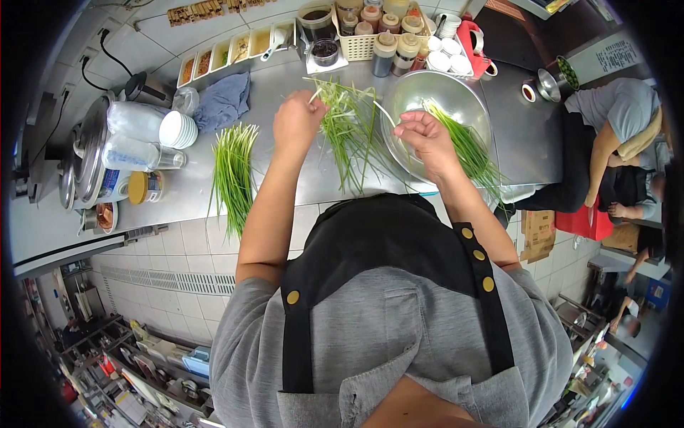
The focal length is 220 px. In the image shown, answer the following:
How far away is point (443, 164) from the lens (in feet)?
0.993

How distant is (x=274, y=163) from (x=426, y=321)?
31.1 cm

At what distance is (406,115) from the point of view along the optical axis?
0.345m

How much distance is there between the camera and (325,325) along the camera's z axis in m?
0.176

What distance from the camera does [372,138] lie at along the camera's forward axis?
58.0 centimetres

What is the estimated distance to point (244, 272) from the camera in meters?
0.336

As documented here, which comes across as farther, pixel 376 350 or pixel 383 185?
pixel 383 185

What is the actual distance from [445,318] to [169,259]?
2.206 metres

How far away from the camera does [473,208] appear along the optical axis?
303 mm

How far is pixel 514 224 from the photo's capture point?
1.395 meters

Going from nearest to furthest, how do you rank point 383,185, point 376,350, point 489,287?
point 376,350 < point 489,287 < point 383,185

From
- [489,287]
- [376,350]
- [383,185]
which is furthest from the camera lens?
[383,185]

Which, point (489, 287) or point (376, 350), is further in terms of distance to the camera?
point (489, 287)

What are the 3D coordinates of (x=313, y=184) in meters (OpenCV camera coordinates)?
(-0.091, -0.083, 0.603)

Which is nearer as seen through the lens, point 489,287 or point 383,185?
point 489,287

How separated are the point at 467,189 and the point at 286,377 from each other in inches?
13.35

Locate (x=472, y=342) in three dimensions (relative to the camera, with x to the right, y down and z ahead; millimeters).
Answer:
(109, 111, 142)

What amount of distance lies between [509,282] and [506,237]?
15.9 cm

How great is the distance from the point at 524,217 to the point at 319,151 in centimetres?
174.5

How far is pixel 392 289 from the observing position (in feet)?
0.640

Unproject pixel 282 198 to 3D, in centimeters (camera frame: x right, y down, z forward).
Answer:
(-10.3, -2.5, 34.3)

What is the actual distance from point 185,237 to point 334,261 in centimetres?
179.4

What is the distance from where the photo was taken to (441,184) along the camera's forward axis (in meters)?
0.335
